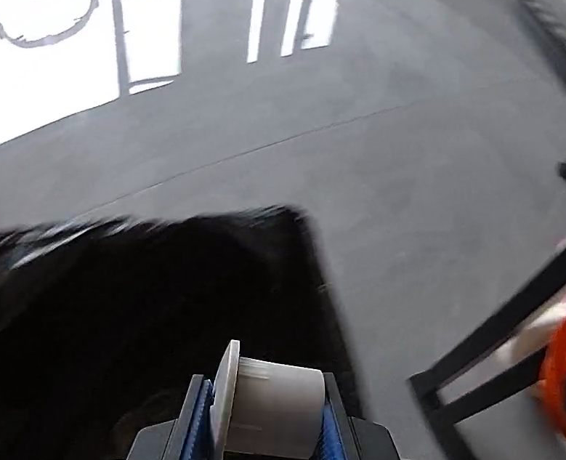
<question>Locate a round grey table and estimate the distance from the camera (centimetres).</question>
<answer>not found</answer>
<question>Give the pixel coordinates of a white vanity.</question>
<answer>not in frame</answer>
<question>Please report the distance between the lens and the spot at pixel (450, 34).</question>
<answer>118.7 cm</answer>
<question>Of the spot at pixel (365, 17) and the small white cup, which one is farther from the camera?</question>
<answer>the spot at pixel (365, 17)</answer>
<question>Which is further off, the spot at pixel (127, 430) or the spot at pixel (398, 426)?</question>
<answer>the spot at pixel (398, 426)</answer>
